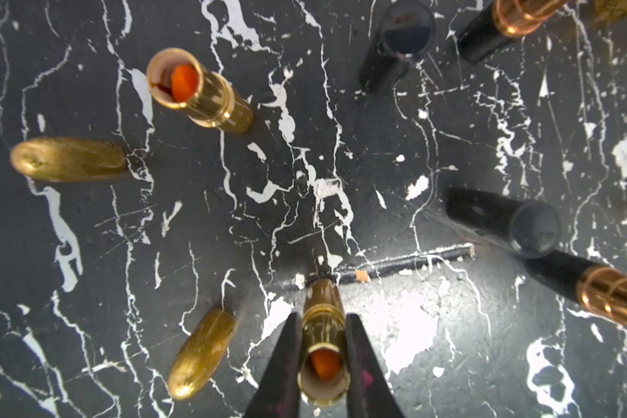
The gold cap: how wide? I need it in cm. Tell me briefly.
Close to 1.8 cm.
Where along the depth axis is the bench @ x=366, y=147, counting from the camera? I need it in cm. Tell me briefly.
Close to 13.5 cm.
The gold cap @ x=201, y=353 is how far from the bench? I need it in cm. Tell me briefly.
Just about 11.7 cm.
